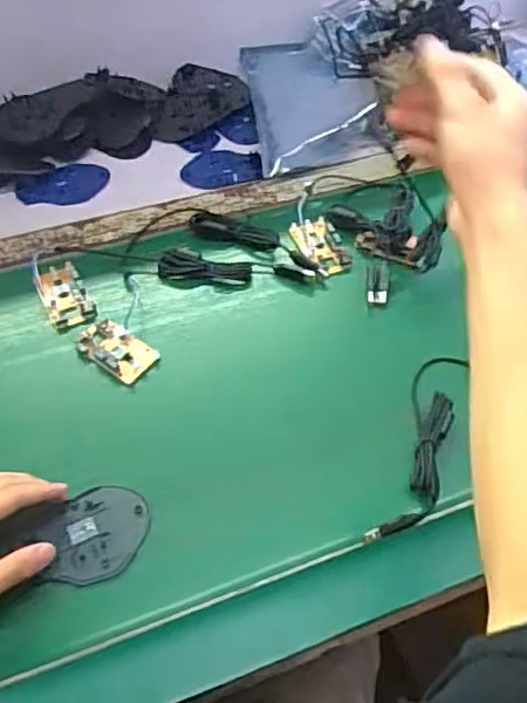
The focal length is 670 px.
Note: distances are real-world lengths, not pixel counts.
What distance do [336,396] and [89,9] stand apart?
2.007 feet

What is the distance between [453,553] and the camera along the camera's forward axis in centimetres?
53.5

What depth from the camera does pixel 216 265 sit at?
2.455 feet

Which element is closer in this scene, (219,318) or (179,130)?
(219,318)

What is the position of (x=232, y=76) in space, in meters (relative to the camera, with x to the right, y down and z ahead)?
(-0.045, -0.402, 0.969)

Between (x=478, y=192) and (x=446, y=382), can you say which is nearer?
(x=478, y=192)

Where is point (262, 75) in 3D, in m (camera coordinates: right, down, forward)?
(-0.001, -0.402, 0.964)

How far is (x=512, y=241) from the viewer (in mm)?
410

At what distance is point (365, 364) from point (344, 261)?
137 mm

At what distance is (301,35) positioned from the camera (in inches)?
38.60

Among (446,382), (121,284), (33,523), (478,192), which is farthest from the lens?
(121,284)

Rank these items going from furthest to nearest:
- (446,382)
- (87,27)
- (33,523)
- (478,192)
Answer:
1. (87,27)
2. (446,382)
3. (33,523)
4. (478,192)

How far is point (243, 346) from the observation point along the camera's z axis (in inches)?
27.19

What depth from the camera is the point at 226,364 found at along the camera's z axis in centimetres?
67.8

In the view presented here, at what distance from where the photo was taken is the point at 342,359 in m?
0.682

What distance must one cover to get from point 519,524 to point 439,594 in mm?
190

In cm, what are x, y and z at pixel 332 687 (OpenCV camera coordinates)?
(6.4, 31.2, 64.4)

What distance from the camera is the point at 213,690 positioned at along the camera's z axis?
491 millimetres

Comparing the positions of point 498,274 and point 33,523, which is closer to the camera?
point 498,274

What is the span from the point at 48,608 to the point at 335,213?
508 mm

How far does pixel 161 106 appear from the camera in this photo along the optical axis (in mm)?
927

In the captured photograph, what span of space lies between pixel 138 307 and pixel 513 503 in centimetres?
44.4

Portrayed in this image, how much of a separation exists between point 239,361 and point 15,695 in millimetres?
341
